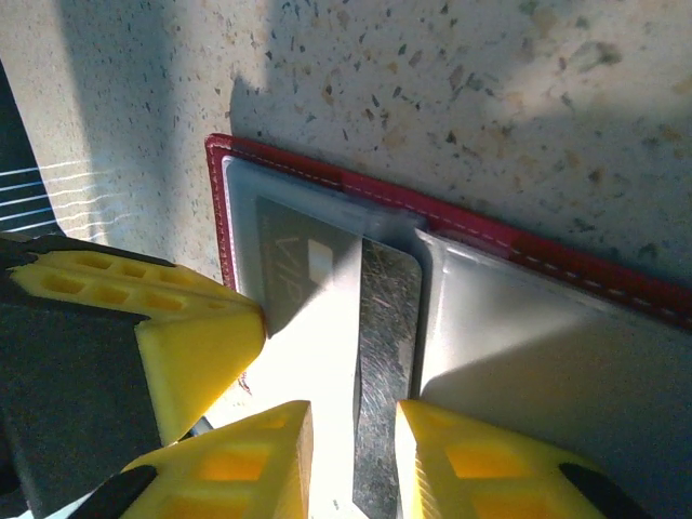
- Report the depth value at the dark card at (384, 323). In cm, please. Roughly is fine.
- 9 cm or so.
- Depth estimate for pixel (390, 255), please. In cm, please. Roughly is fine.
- I'd say 8 cm.
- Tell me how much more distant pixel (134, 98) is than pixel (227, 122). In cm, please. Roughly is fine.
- That's about 5 cm.
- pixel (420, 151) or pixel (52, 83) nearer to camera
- That's pixel (420, 151).
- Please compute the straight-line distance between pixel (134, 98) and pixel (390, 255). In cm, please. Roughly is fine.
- They're about 16 cm apart.
